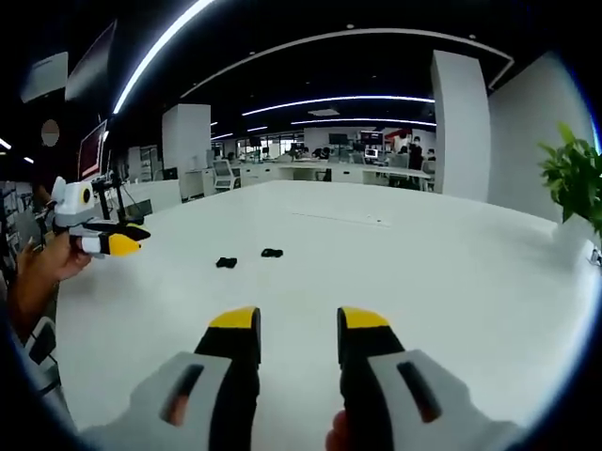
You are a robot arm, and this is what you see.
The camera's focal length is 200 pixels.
| d(the spot at (284, 158), the spot at (324, 135)) (feet) | 5.9 |
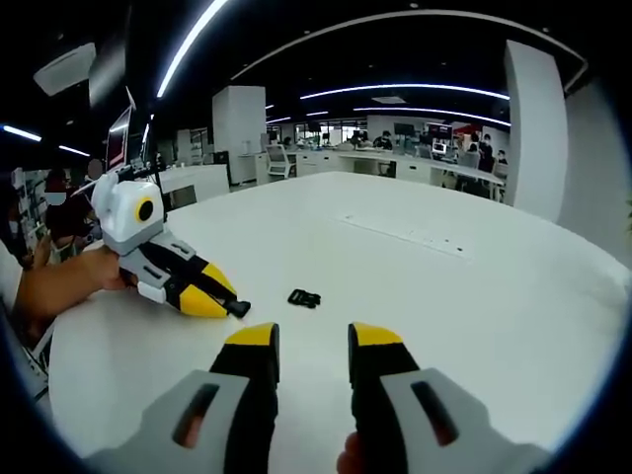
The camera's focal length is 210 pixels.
| d(the spot at (256, 247), the spot at (327, 161)) (feet) | 8.4 |
